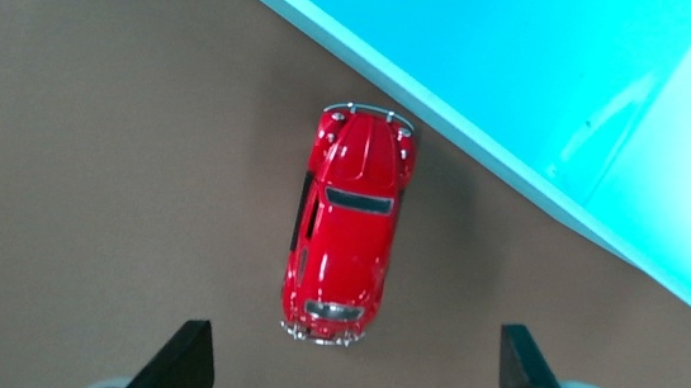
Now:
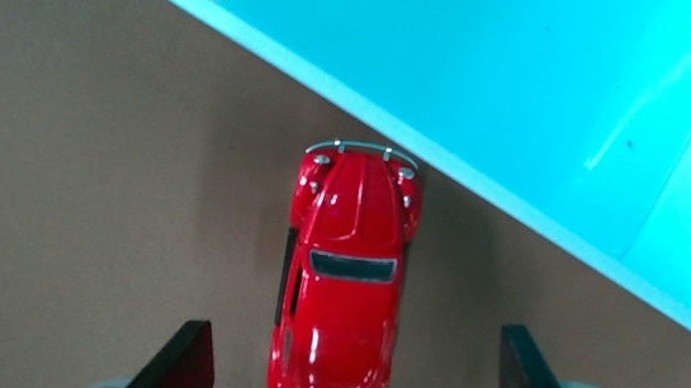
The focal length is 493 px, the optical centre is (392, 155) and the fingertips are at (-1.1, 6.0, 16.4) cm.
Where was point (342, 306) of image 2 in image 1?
[348, 232]
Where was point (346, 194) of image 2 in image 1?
[356, 145]
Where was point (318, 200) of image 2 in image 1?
[334, 148]
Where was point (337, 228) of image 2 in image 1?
[348, 171]
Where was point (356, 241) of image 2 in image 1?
[362, 182]
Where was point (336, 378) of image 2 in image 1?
[339, 292]
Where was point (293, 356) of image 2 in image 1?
[307, 271]
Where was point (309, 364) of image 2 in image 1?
[319, 281]
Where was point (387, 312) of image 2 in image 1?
[383, 240]
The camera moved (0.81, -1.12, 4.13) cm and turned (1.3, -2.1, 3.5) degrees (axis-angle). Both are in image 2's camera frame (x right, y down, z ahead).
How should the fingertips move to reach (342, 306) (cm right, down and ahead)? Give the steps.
In image 1: (348, 232)
Lens distortion: small
Corrected for the turn = (348, 232) rotated by (-1.3, 2.1, -3.5) degrees = (371, 245)
Shift in y = 245 - 306 = -61 px
Pixels from centre = 245 - 155 = 90 px
Depth = (focal length · move down - pixels from centre · move ahead) / shift = (493 · (-1.12) - 90 · 4.13) / (-61) = (-552.16 - 371.7) / (-61) = -923.86 / (-61) = 15.1 cm
Right of the camera = (x - centre x) · depth / focal length = (342 - 392) · 15.1 / 493 = -1.5 cm
Down from the camera = (y - centre y) · depth / focal length = (306 - 155) · 15.1 / 493 = 4.6 cm
From the fingertips = (right, down, depth) - fingertips = (-1.5, 4.6, 15.1) - (-1.1, 6.0, 16.4) = (-0.4, -1.4, -1.3) cm
Between the fingers? maybe
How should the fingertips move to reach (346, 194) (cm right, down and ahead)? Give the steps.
In image 1: (356, 145)
Lens distortion: small
Corrected for the turn = (356, 145) rotated by (-1.3, 2.1, -3.5) degrees = (374, 158)
Shift in y = 158 - 194 = -36 px
Pixels from centre = 158 - 155 = 3 px
Depth = (focal length · move down - pixels from centre · move ahead) / shift = (493 · (-1.12) - 3 · 4.13) / (-36) = (-552.16 - 12.39) / (-36) = -564.55 / (-36) = 15.7 cm
Right of the camera = (x - centre x) · depth / focal length = (346 - 392) · 15.7 / 493 = -1.5 cm
Down from the camera = (y - centre y) · depth / focal length = (194 - 155) · 15.7 / 493 = 1.2 cm
From the fingertips = (right, down, depth) - fingertips = (-1.5, 1.2, 15.7) - (-1.1, 6.0, 16.4) = (-0.4, -4.8, -0.7) cm
Between the fingers? no
